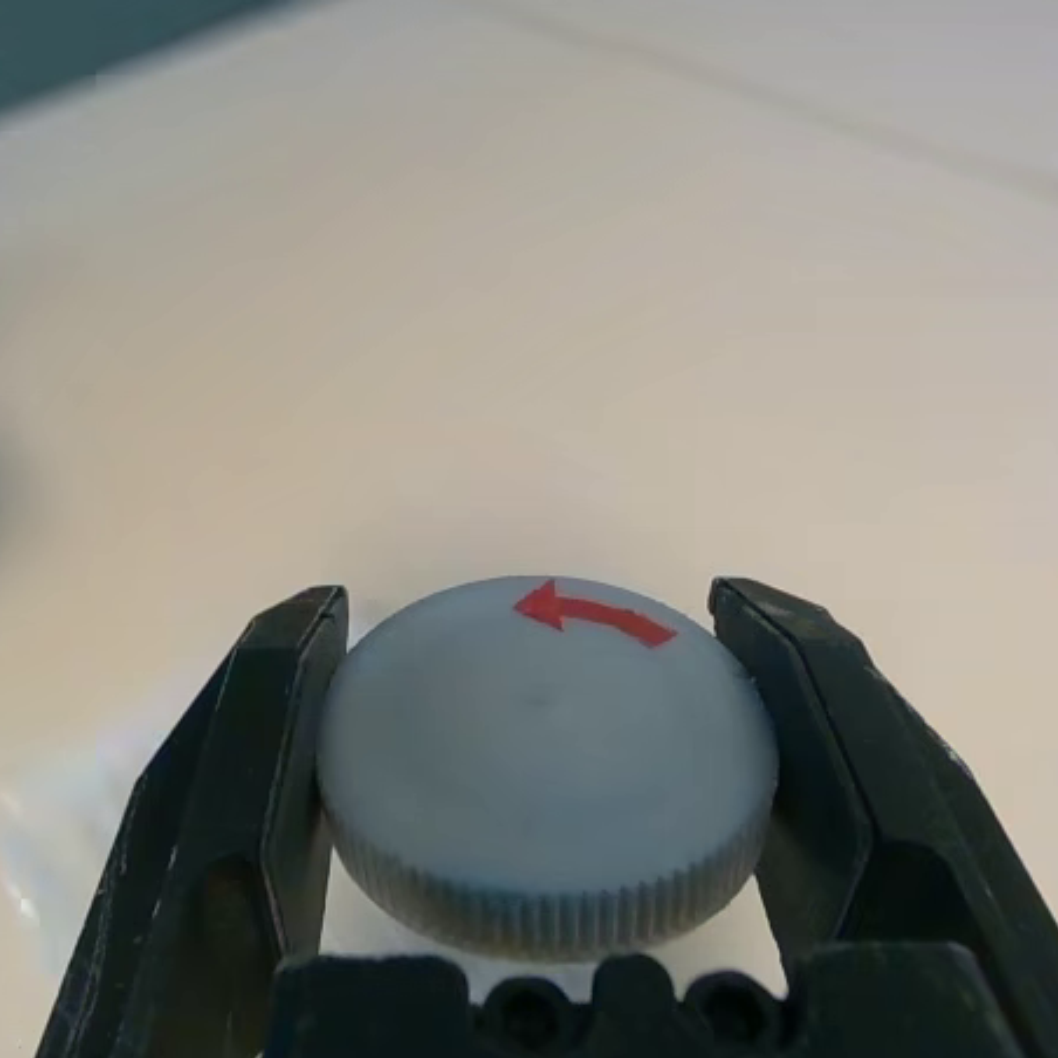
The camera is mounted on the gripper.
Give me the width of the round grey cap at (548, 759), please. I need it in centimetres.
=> roughly 4.8 cm
